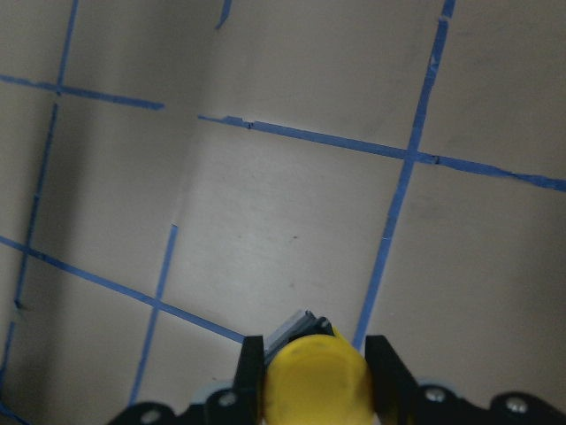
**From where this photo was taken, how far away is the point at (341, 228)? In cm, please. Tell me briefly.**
It's about 42.9 cm away.

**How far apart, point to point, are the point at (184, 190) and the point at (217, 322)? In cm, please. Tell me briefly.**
Approximately 16.3 cm.

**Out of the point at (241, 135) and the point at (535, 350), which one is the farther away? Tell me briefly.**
I'd go with the point at (241, 135).

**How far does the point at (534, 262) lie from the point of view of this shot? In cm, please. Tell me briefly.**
It's about 36.4 cm away.

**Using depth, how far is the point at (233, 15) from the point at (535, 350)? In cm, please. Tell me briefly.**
They're about 46.0 cm apart.

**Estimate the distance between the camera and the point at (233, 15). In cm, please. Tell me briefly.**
The camera is 46.8 cm from the point at (233, 15).

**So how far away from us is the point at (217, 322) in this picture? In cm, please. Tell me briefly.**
About 48.7 cm from the camera.

